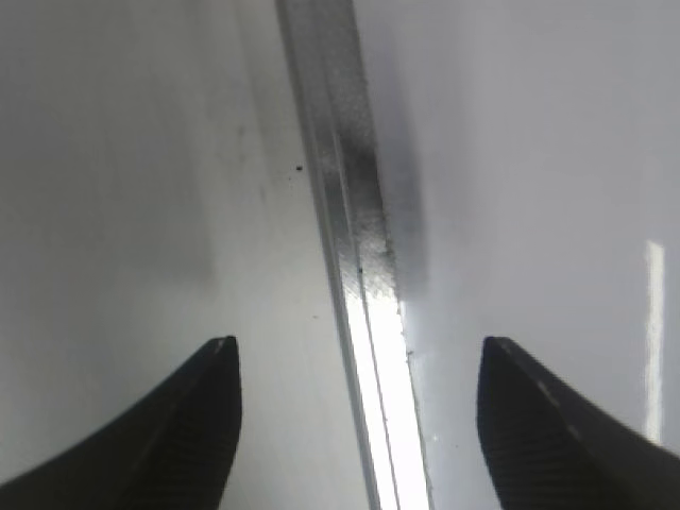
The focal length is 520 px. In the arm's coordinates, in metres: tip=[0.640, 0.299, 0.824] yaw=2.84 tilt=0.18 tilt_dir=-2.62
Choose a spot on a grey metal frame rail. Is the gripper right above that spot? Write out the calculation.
Grey metal frame rail: pixel (345, 244)
Spot straight below the gripper: (328, 298)
Offset right in the image ~ 0.005 m
Offset up in the image ~ 0.017 m
Image right, in the arm's axes = (cos(yaw), sin(yaw)) = (cos(2.84), sin(2.84)) = (-0.955, 0.297)
Image up, in the arm's axes = (-sin(yaw), cos(yaw)) = (-0.297, -0.955)
Move = offset right * image right + offset up * image up = 0.005 * (-0.955, 0.297) + 0.017 * (-0.297, -0.955) = (-0.010, -0.015) m
Goal = tip + move = (0.640, 0.299) + (-0.010, -0.015) = (0.630, 0.284) m
Length of the move = sqrt((-0.010)**2 + (-0.015)**2) = 0.018 m
Lined up (within 0.02 m)? 0.018 < 0.02, so yes
